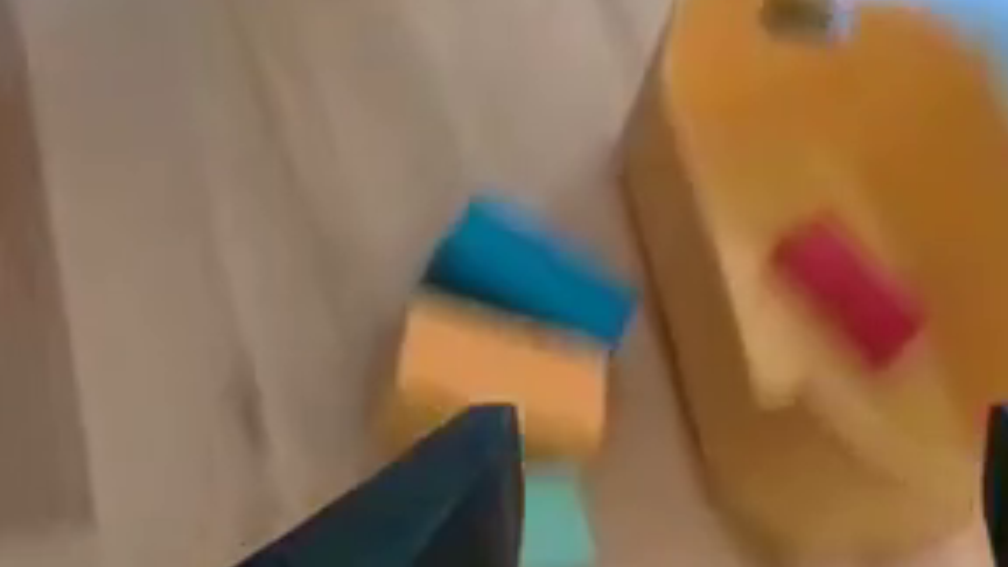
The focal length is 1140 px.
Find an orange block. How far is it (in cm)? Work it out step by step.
Pixel: (477, 358)
Opposite edges: (397, 368), (603, 384)
Size in pixels = sqrt((603 - 397)^2 + (384 - 368)^2) = 207 px
Physical size: about 5.9 cm
Depth = focal length * physical size / size in pixels = 1140 * 5.9 / 207 = 32.5 cm
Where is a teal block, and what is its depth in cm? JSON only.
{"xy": [554, 526], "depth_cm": 30.9}
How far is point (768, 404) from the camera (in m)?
0.320
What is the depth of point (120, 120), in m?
0.336
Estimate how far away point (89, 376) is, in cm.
28.7
